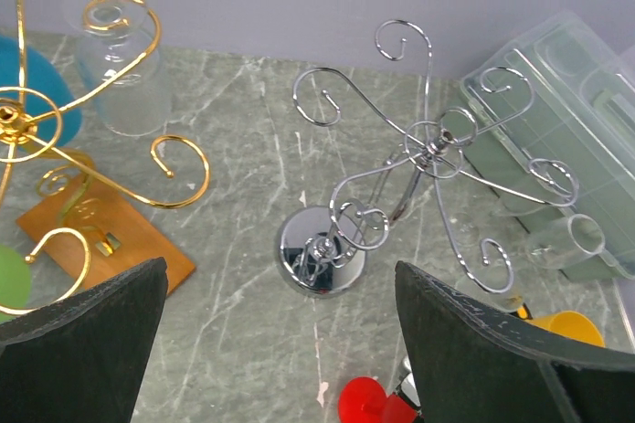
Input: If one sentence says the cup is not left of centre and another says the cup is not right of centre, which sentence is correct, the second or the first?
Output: the first
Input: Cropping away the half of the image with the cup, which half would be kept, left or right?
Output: left
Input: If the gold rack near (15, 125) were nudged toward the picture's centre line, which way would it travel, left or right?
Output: right
